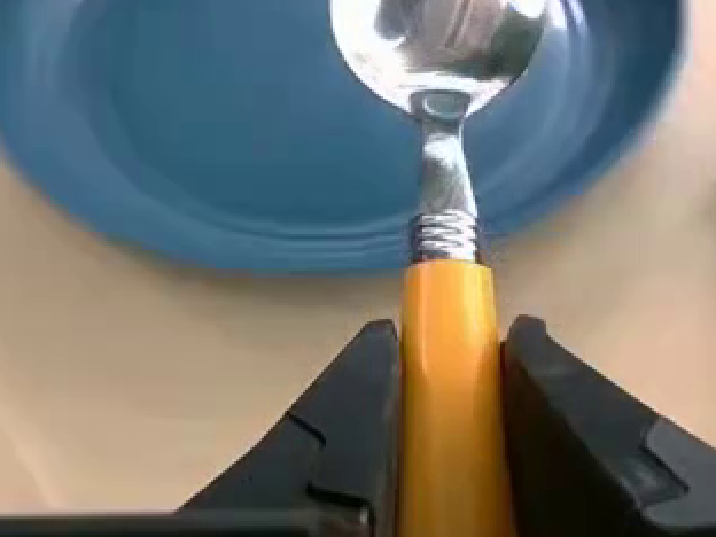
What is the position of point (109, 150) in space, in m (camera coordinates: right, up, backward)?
(-0.087, 0.042, -0.264)

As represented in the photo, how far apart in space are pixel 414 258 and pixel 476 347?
18mm

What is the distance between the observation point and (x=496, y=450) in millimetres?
91

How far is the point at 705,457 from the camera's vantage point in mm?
65

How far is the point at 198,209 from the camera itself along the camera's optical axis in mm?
250

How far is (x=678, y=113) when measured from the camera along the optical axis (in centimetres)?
26.4

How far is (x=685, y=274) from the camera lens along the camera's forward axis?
0.753 feet

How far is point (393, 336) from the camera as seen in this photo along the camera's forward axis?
0.327 ft

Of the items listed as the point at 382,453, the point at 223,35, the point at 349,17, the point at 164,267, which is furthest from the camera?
the point at 223,35

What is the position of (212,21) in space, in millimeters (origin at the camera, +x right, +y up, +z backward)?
(-59, 100, -301)

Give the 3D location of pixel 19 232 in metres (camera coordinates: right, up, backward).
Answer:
(-0.116, 0.012, -0.262)

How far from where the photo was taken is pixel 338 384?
84 millimetres

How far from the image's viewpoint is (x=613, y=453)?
6.6 centimetres

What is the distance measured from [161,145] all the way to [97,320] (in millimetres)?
68

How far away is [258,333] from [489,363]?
0.14m

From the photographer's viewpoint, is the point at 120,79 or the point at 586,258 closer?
the point at 586,258

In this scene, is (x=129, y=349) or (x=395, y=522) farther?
(x=129, y=349)

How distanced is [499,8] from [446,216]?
0.151 ft

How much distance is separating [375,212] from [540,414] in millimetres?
168

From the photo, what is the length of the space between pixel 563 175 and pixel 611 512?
7.09 inches

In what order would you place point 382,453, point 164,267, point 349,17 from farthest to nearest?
point 164,267 → point 349,17 → point 382,453

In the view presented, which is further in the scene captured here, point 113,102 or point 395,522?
point 113,102

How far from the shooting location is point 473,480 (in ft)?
0.29
